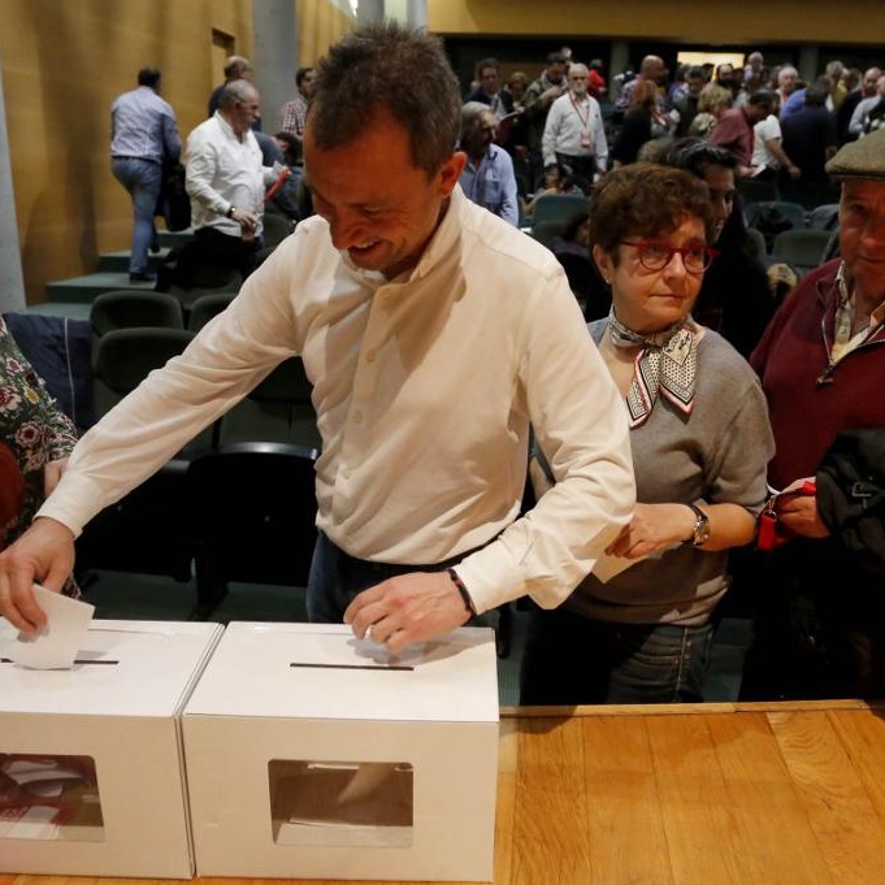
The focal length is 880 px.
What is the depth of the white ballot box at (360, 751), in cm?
101.6
